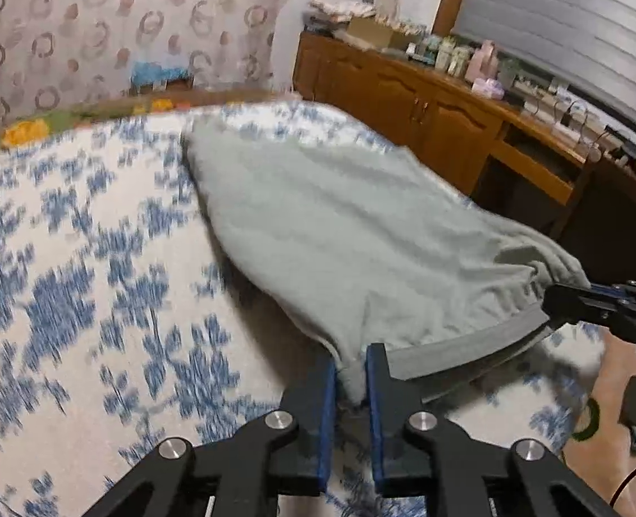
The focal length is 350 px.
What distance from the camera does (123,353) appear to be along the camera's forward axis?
0.490 feet

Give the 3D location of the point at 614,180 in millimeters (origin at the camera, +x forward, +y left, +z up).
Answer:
(520, -619, 175)

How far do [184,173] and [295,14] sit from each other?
7.084ft

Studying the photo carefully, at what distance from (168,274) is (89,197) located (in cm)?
11.9

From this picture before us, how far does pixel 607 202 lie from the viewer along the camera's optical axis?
1.832 feet

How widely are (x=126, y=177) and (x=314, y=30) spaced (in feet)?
7.059

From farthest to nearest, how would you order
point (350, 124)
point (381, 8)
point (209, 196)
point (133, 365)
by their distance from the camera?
point (381, 8), point (350, 124), point (209, 196), point (133, 365)

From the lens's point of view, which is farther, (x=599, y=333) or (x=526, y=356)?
(x=599, y=333)

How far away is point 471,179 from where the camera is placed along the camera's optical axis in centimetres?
129.9

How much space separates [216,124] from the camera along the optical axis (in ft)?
1.089

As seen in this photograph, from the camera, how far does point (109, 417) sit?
0.404 ft

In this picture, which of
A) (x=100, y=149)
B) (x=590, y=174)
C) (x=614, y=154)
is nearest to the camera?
(x=100, y=149)

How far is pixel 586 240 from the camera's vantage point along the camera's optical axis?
64.0 cm

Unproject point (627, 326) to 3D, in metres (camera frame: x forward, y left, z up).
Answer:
(0.125, -0.161, -0.035)

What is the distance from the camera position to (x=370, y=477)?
0.126 metres

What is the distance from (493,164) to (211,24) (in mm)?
1705

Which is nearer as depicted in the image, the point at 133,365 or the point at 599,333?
the point at 133,365

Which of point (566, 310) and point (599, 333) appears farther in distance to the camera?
point (599, 333)

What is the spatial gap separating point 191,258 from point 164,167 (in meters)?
0.124

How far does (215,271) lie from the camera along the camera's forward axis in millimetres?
202

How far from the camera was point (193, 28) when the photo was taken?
1.588 meters

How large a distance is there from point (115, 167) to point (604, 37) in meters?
1.815

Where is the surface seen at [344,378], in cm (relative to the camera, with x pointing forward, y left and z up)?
(11.7, -0.9, -4.2)
